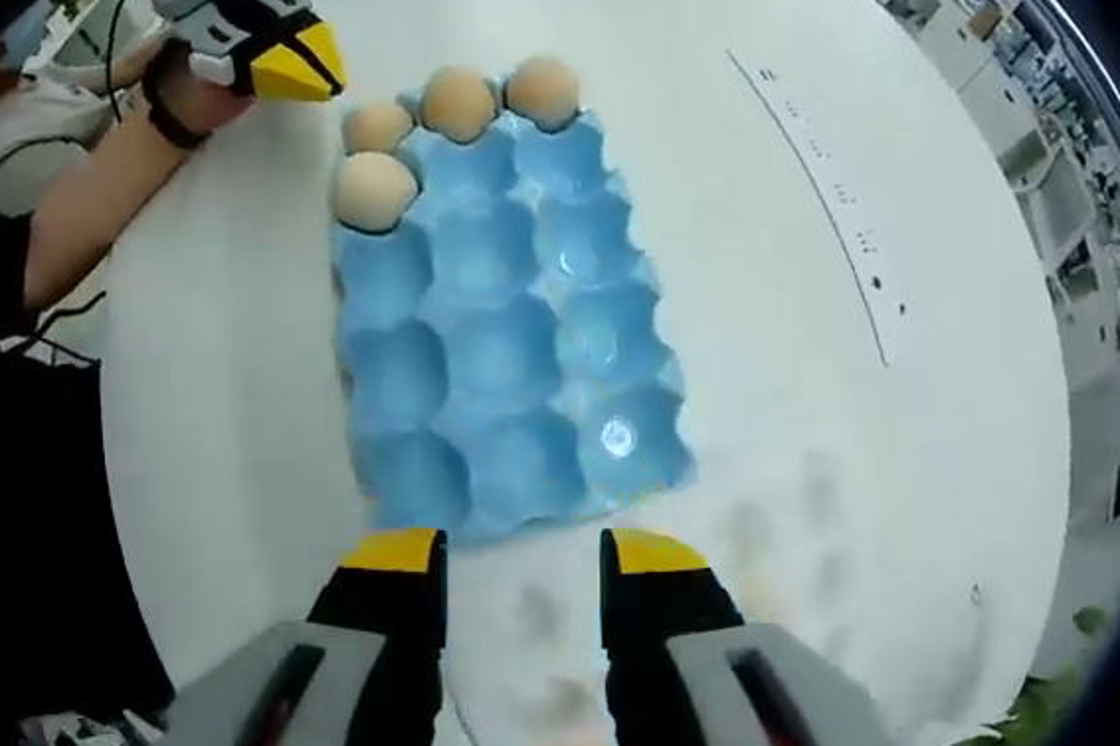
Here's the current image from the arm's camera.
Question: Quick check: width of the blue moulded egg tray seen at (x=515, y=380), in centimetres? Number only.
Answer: 15

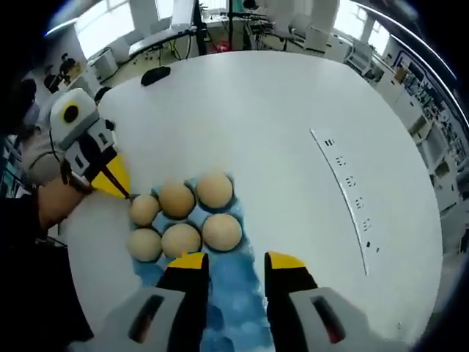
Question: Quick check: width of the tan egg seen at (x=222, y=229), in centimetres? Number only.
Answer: 4

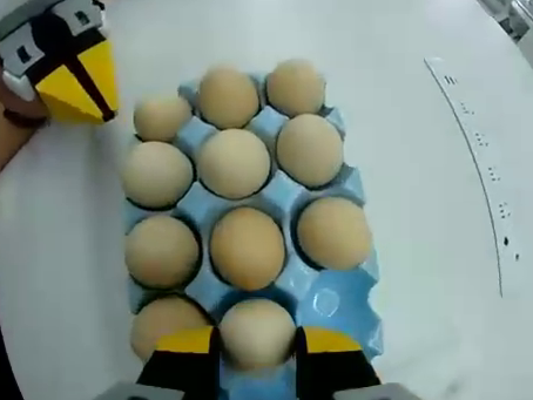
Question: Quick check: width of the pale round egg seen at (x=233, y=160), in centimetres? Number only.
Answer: 4

